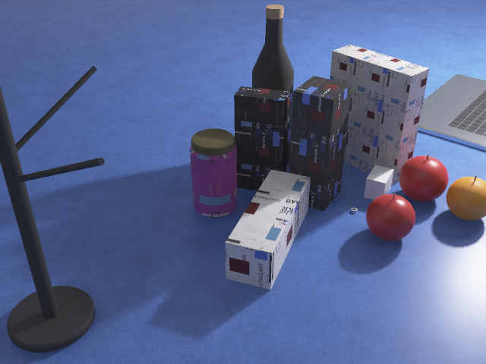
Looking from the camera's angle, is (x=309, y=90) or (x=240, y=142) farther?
(x=240, y=142)

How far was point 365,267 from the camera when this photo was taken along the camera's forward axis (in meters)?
0.836

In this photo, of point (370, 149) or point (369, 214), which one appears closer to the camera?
point (369, 214)

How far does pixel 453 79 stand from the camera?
1422 millimetres

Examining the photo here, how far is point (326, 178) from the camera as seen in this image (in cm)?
92.1

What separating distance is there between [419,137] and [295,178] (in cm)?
40.1

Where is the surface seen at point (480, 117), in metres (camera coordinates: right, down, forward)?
(0.527, -0.144, 1.234)

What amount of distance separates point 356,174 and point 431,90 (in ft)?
1.542

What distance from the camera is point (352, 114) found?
103.5 centimetres

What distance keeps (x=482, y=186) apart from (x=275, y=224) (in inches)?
14.04

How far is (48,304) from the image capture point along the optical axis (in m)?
0.720

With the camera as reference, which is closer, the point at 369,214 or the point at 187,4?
the point at 369,214

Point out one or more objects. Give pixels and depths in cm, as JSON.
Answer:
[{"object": "box", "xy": [320, 136], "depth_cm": 88.8}, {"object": "block", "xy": [378, 182], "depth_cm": 96.4}]

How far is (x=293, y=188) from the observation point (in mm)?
894

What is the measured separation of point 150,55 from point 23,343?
42.36 inches

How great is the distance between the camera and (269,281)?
788 mm

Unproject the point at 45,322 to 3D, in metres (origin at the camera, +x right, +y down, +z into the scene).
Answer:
(-0.258, 0.184, 0.727)

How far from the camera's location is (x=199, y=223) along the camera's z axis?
36.65 inches
